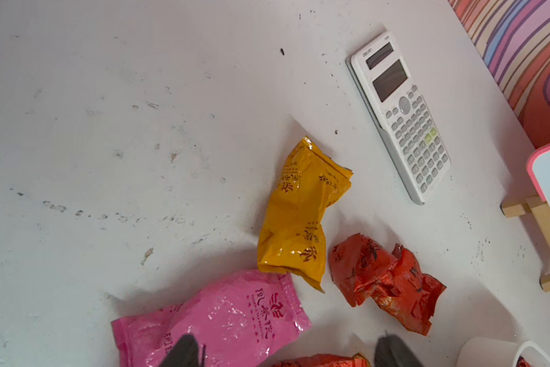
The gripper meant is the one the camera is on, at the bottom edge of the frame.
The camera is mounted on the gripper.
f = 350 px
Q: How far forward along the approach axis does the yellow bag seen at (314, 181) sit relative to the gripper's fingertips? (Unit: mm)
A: 163 mm
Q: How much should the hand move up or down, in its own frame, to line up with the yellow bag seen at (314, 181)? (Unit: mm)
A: down by 44 mm
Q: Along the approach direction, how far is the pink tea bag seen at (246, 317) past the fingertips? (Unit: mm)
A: 97 mm
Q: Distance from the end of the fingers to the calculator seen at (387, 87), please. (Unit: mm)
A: 316 mm
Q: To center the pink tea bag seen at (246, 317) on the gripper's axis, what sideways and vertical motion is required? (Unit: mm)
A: left by 27 mm, down by 101 mm
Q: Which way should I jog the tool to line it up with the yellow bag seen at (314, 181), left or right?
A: right
